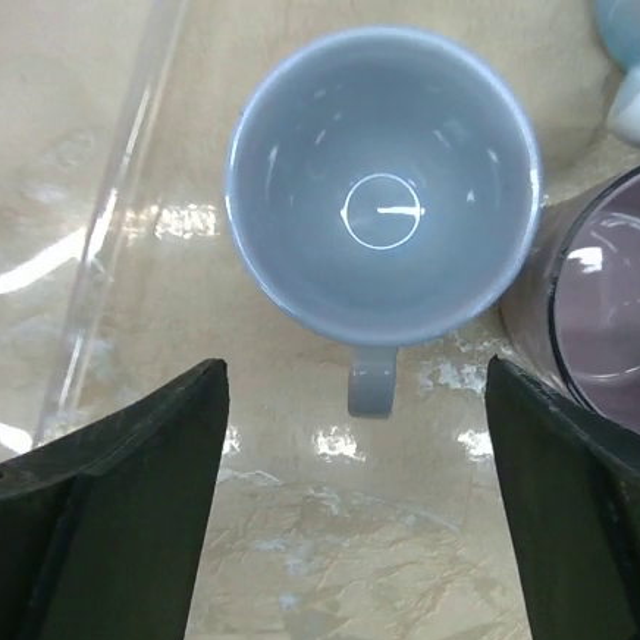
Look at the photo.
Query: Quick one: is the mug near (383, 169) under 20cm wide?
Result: yep
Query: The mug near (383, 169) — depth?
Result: 21.4cm
